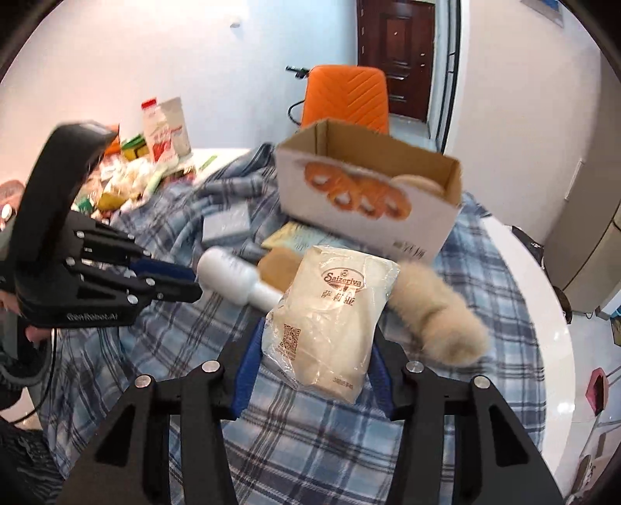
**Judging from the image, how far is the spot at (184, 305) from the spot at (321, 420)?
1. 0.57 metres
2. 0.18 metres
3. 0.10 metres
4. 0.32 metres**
2.

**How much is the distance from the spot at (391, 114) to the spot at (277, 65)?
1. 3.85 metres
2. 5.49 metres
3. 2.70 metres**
3.

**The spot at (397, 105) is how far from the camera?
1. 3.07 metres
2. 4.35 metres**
1.

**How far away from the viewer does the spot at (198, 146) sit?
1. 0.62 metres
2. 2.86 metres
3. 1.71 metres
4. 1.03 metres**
4.

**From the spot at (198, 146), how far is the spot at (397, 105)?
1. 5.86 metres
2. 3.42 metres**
2.

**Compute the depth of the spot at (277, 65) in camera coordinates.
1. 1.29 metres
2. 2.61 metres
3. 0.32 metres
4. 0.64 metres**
1.

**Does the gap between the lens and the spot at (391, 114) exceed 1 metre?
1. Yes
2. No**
1.

